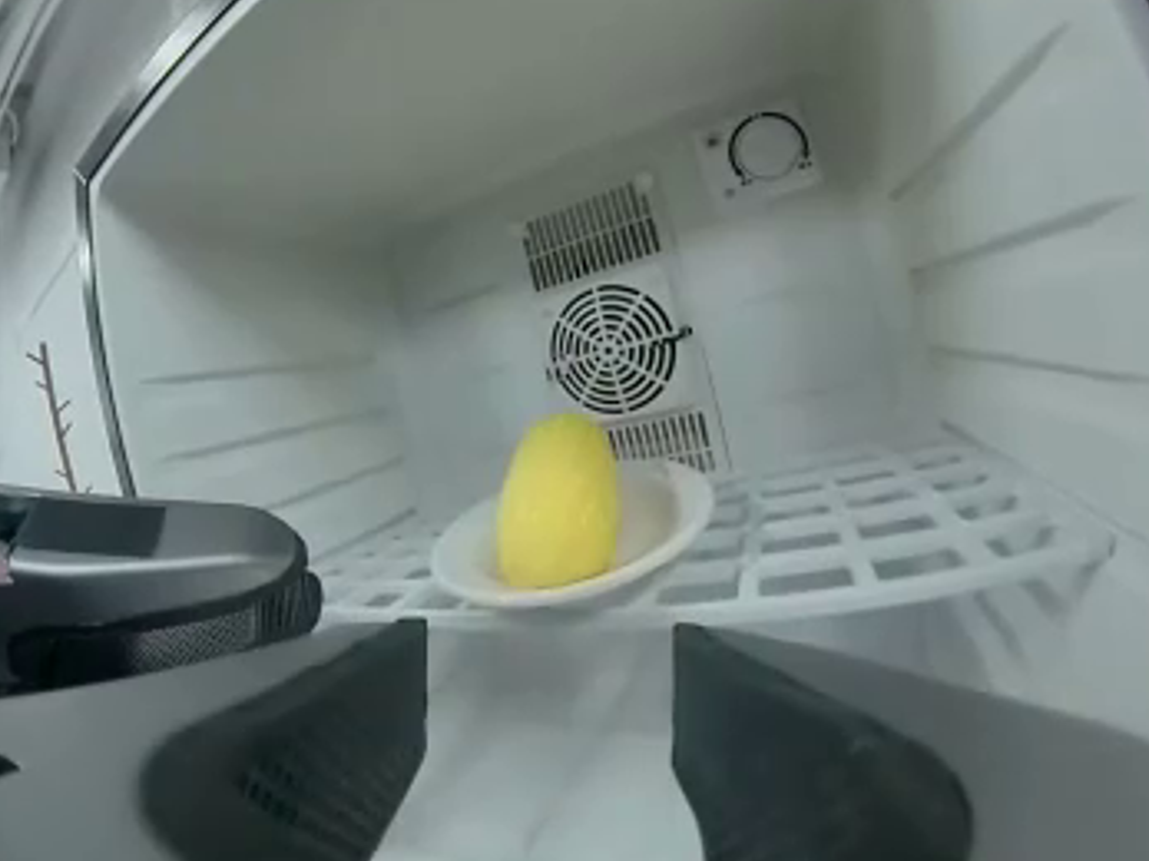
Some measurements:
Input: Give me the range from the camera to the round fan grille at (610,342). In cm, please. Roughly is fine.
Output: Roughly 31 cm from the viewpoint.
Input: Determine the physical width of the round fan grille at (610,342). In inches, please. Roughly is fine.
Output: Something like 3 in.
